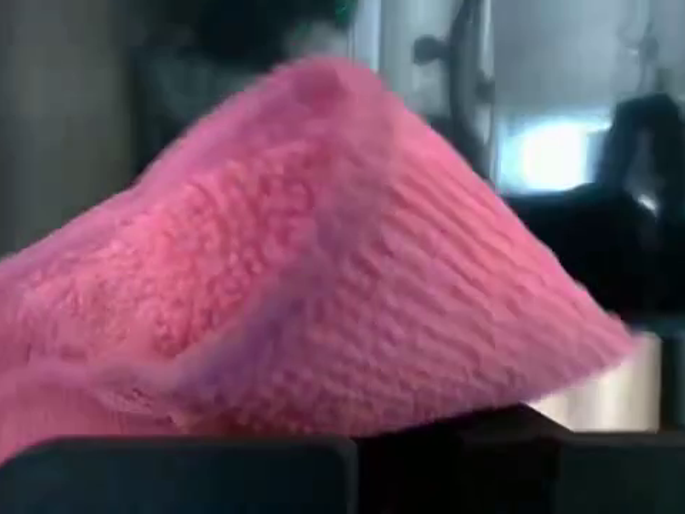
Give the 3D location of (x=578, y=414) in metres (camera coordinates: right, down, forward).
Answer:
(0.139, 0.093, 0.274)

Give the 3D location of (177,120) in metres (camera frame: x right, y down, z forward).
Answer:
(-0.050, -0.041, 0.138)

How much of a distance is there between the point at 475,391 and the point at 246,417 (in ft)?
0.136

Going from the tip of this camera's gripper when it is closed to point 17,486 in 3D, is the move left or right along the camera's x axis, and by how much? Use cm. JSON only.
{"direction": "left", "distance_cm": 3.3}

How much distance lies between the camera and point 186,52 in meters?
0.142

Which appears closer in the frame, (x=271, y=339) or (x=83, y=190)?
(x=271, y=339)

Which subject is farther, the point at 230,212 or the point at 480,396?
the point at 230,212

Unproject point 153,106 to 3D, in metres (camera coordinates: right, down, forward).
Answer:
(-0.055, -0.044, 0.134)

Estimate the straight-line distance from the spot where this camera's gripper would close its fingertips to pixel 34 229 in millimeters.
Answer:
89

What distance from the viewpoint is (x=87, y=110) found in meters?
0.124

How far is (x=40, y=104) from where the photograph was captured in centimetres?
11.7

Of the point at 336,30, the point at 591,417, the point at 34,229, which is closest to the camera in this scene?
the point at 34,229

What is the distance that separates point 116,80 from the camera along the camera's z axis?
12.9cm

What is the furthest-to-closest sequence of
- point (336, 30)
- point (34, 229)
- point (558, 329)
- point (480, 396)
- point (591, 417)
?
point (591, 417), point (336, 30), point (34, 229), point (558, 329), point (480, 396)

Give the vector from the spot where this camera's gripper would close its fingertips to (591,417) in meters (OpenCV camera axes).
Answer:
(0.143, 0.079, 0.174)

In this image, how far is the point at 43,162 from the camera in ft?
0.380

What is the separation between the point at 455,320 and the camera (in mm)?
82

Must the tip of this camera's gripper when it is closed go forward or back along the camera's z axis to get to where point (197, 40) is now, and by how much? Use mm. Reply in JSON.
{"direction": "forward", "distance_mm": 36}

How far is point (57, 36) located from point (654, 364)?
16.25 inches

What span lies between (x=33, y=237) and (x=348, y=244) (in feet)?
0.276

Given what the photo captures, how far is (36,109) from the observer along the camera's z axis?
11.6 cm

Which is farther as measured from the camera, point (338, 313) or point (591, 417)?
point (591, 417)

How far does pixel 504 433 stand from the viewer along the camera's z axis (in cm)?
5.5

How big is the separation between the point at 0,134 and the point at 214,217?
65mm

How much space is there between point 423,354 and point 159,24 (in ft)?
0.407

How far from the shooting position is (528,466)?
1.62 inches
